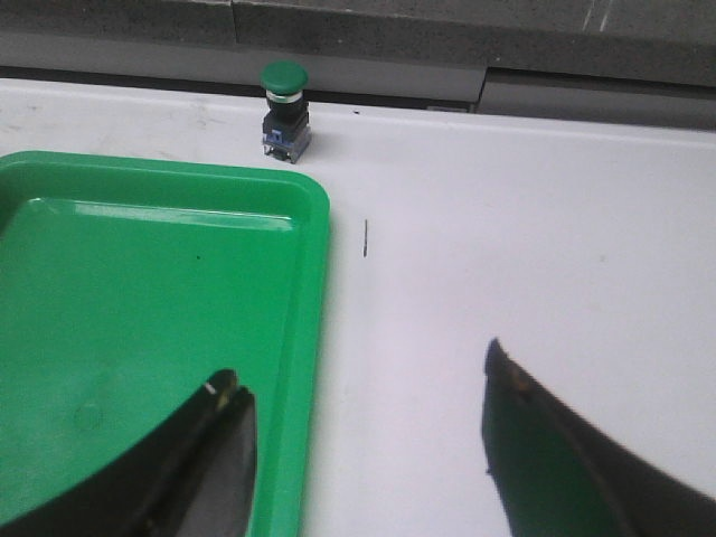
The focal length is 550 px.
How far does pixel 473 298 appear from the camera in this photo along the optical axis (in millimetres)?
401

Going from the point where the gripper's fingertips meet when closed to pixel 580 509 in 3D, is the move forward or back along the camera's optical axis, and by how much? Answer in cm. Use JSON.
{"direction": "back", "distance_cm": 4.8}

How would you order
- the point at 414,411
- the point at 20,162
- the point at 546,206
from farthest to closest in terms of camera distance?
the point at 546,206, the point at 20,162, the point at 414,411

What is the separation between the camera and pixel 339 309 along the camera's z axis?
15.21 inches

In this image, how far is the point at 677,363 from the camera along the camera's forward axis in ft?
1.240

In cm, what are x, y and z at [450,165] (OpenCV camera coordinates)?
(8.5, -8.0, 48.7)

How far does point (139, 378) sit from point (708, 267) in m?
0.424

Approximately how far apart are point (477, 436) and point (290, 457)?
0.386ft

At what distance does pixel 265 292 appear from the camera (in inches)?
15.30

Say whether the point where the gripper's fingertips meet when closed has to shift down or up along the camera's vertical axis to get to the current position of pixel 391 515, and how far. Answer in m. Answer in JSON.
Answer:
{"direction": "down", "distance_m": 0.112}

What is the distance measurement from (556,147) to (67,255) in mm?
421

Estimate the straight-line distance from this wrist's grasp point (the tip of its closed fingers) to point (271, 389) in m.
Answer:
0.241

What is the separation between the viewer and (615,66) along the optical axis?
0.480 metres

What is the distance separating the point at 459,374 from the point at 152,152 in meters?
0.311

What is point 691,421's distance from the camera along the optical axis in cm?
35.2

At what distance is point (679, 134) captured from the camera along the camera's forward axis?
53.4 centimetres

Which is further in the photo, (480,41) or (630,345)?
(480,41)

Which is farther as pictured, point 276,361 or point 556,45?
point 556,45

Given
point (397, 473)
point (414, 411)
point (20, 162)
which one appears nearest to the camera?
point (397, 473)

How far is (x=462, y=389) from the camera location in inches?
14.03

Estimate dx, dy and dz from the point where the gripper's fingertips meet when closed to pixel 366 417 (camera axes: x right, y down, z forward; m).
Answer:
(0.004, 0.068, 0.223)

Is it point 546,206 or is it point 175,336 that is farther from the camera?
point 546,206

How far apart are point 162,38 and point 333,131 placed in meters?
0.166

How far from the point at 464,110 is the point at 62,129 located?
0.366m

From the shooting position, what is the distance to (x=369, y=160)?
485 millimetres

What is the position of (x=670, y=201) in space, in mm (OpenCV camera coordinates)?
(271, -46, 476)

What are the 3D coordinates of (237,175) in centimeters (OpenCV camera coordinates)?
(-8.8, -6.1, 41.7)
